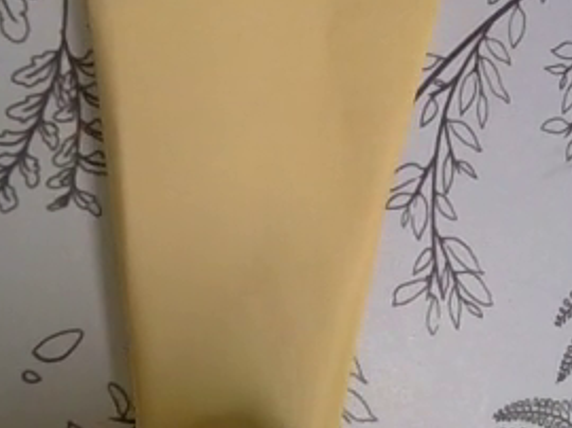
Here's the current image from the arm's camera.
Tell me the distance from the viewpoint to the plane at (263, 51).
1) 0.059 m
2) 0.095 m
3) 0.153 m
4) 0.246 m

2

Which is nearest the camera out of the spot at pixel (437, 416) and the spot at pixel (41, 304)?
1) the spot at pixel (437, 416)
2) the spot at pixel (41, 304)

2

Camera distance of the spot at pixel (187, 219)?
1) 0.061 m
2) 0.137 m
3) 0.040 m
4) 0.091 m

4

Find the distance between the spot at pixel (104, 329) and the plane at (263, 51).
1) 0.036 m
2) 0.055 m

1

what is distance of the spot at pixel (68, 284) to the camera
1) 0.040 m
2) 0.087 m
3) 0.189 m

2

What distance is the spot at pixel (66, 5) from the camera at?
1) 0.087 m
2) 0.044 m
3) 0.170 m

1

Camera distance of the spot at pixel (104, 329)?
1) 0.054 m
2) 0.145 m
3) 0.089 m

3

Depth to the spot at pixel (270, 96), please.
1) 0.058 m
2) 0.095 m

2

